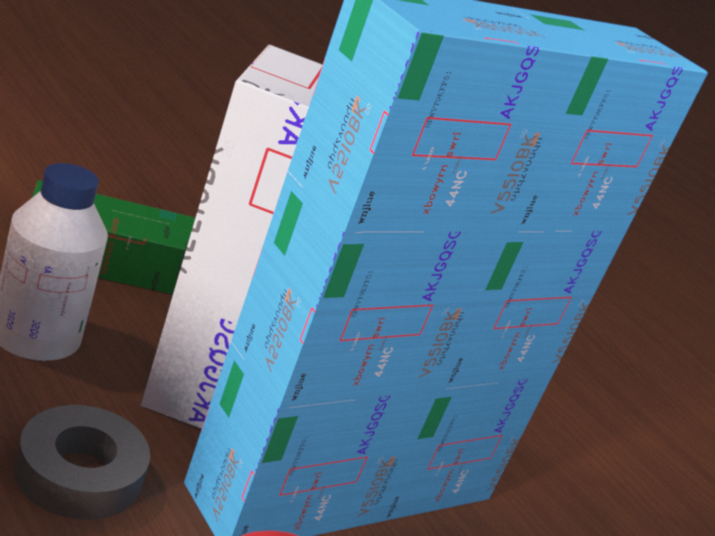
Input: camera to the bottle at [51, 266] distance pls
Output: The bottle at [51, 266] is at a depth of 604 mm.
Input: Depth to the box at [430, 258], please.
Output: The camera sees the box at [430, 258] at a depth of 501 mm.
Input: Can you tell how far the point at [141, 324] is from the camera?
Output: The point at [141, 324] has a depth from the camera of 701 mm.
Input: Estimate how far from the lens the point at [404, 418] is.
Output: The depth of the point at [404, 418] is 565 mm.
